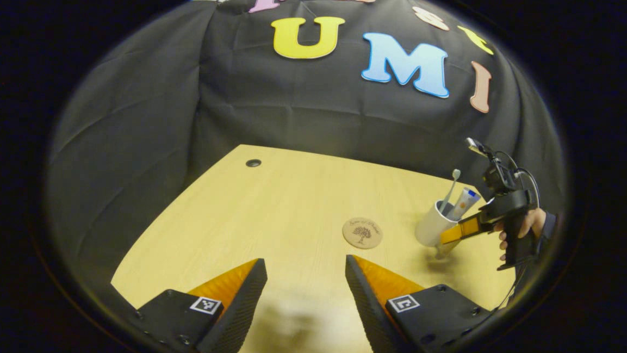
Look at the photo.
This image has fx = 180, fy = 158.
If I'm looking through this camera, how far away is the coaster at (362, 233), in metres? The coaster at (362, 233) sits about 0.378 metres away.
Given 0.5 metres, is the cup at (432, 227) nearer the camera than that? yes
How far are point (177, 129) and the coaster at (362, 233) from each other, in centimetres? ~108.1 centimetres
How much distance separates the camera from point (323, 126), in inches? 30.5 inches from the camera.
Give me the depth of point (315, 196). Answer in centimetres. Roughly 48.9 centimetres from the viewpoint.
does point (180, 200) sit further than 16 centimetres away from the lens yes
